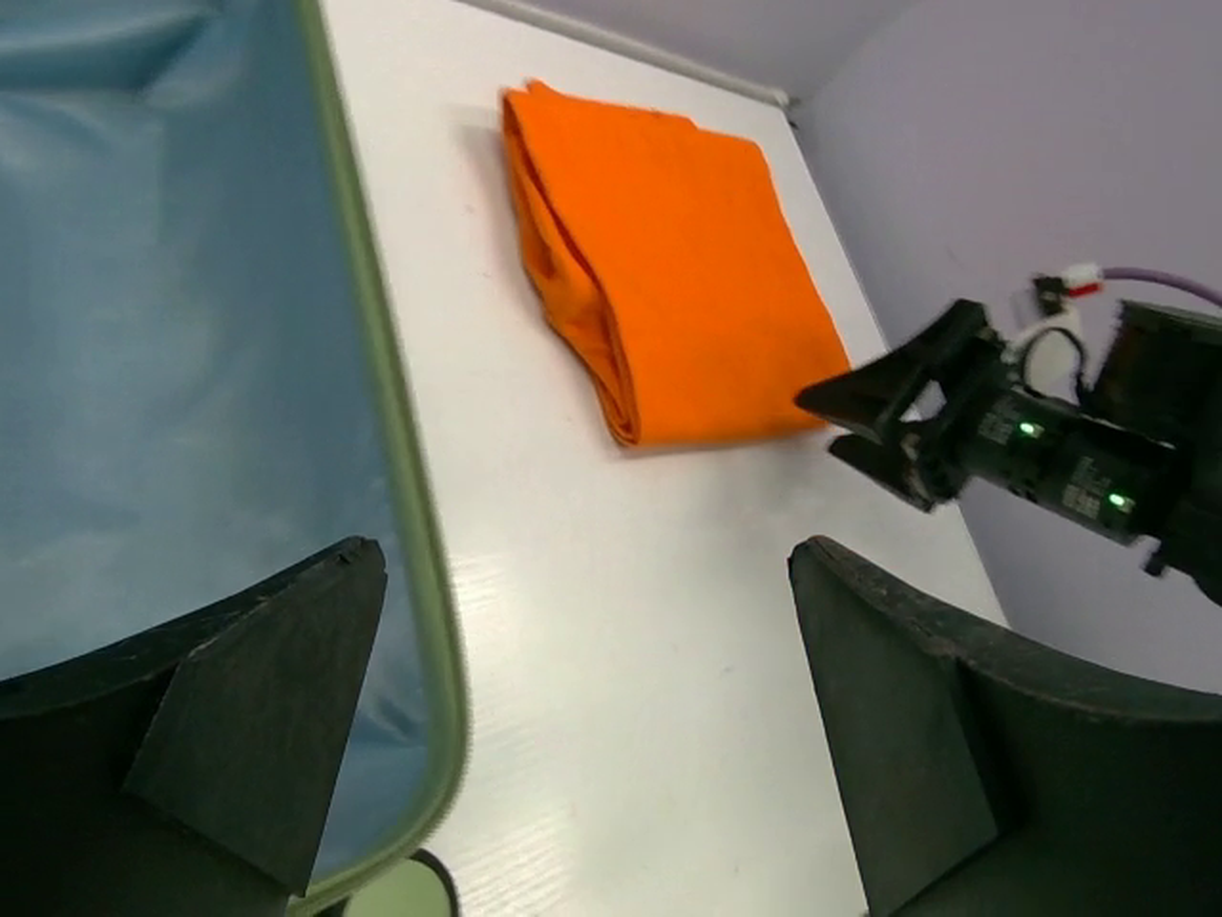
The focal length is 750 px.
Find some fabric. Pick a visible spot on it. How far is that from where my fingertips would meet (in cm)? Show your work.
Where the fingertips would meet: at (586, 551), depth ≈ 14.9 cm
Fabric: at (663, 262), depth ≈ 52.7 cm
Forward = object depth - fingertip depth = 52.7 - 14.9 = 37.8 cm
Right of the fingertips ≈ 3.9 cm
Down from the fingertips ≈ -16.2 cm
Straight-line distance = √(forward² + right² + down²) = √(37.8² + 3.9² + (-16.2)²) = 41.3 cm
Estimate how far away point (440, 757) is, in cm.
23.6
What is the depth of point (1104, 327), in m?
0.668
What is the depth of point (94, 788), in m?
0.069
